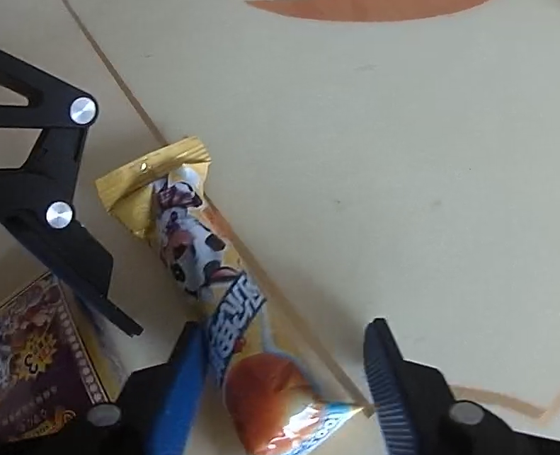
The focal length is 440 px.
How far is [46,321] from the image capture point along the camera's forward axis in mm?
119

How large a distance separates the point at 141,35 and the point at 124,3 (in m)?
0.04

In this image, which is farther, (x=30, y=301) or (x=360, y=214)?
(x=360, y=214)

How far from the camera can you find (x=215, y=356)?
10.9 centimetres

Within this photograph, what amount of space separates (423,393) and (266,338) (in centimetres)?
4.3

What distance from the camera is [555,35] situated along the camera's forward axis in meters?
0.18

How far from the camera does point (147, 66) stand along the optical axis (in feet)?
0.66

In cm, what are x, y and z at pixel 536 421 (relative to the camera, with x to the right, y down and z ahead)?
(8.0, 6.1, 10.9)

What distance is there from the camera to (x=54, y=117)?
99mm

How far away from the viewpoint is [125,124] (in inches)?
7.23

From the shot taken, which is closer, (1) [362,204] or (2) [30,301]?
(2) [30,301]

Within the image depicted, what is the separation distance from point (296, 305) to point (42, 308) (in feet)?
0.27

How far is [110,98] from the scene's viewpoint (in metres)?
0.19

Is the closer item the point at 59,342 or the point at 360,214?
the point at 59,342

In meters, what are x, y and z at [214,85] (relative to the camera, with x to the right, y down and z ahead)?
(-0.029, -0.063, 0.187)

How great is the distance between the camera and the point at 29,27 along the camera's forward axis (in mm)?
247

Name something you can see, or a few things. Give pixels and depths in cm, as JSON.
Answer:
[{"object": "yellow snack wrapper", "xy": [219, 306], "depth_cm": 11.1}]

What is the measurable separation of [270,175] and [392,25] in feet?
0.34
